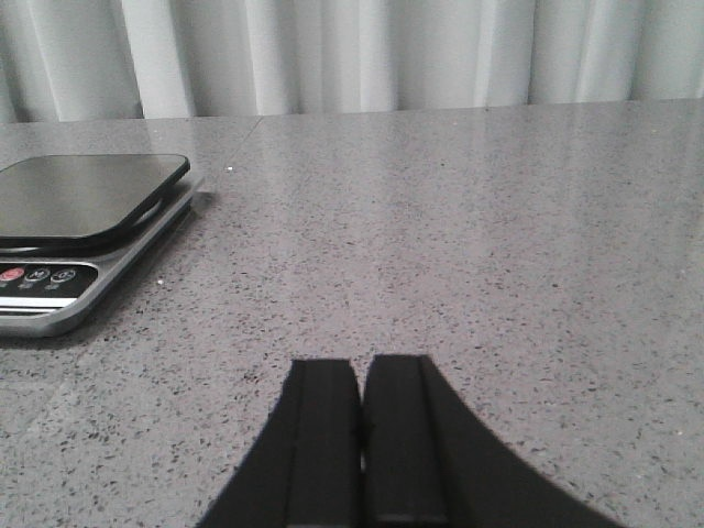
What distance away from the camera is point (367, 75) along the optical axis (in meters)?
0.67

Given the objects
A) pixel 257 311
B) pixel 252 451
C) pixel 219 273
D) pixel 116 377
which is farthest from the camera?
pixel 219 273

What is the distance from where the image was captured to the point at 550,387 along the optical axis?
0.23 meters

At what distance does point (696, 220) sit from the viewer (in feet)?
1.19

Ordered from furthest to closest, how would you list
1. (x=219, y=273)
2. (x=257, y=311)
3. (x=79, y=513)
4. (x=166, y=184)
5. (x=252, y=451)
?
(x=166, y=184) > (x=219, y=273) > (x=257, y=311) > (x=79, y=513) > (x=252, y=451)

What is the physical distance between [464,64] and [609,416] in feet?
1.81

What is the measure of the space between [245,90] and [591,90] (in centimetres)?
43.1

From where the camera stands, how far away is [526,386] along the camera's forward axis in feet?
0.76

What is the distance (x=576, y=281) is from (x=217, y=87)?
0.55 m

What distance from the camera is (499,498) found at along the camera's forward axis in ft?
0.21

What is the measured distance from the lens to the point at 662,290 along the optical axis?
11.45 inches

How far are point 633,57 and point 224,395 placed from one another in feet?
2.12

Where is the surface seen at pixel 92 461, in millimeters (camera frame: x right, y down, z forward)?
(-96, 79, 206)

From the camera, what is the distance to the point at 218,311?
291mm

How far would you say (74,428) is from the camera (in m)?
0.22

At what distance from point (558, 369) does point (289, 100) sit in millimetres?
535

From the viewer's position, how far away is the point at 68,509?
188 millimetres

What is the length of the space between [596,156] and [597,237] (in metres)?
0.17

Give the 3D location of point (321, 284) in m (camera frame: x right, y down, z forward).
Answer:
(-0.015, 0.019, 0.312)

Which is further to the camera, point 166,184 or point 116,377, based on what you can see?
point 166,184

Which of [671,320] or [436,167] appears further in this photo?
[436,167]

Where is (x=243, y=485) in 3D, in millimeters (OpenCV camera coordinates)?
(-14, 30, 70)
